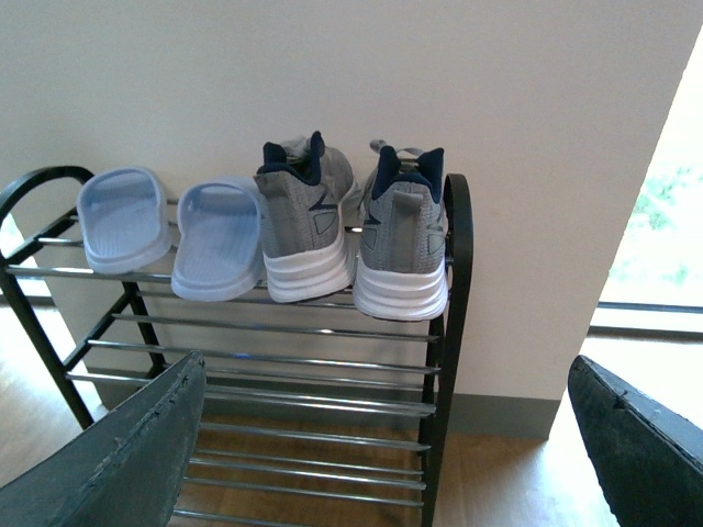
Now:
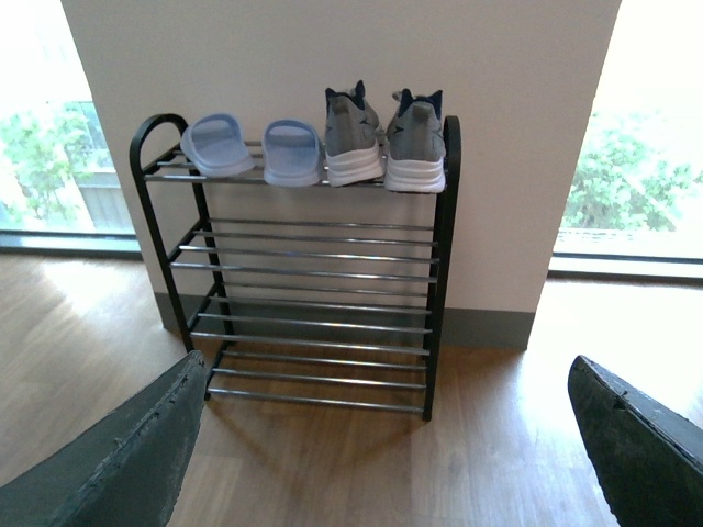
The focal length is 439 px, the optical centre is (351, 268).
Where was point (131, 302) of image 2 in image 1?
hidden
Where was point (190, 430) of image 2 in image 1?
on the gripper
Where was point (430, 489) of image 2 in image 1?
hidden
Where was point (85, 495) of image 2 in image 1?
on the gripper
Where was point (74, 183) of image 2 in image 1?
hidden
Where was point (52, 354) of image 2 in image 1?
hidden
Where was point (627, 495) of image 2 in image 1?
on the gripper
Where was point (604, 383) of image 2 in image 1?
on the gripper
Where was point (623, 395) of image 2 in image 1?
on the gripper
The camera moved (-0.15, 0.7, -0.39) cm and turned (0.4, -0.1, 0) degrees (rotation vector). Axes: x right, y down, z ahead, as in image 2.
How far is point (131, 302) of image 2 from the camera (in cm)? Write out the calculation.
Match in image 1: hidden, so can't triangulate
Estimated depth ~ 130.0 cm
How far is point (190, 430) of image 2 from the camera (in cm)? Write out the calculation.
Match in image 1: it moves with the camera, so can't triangulate
Estimated depth ~ 9.0 cm
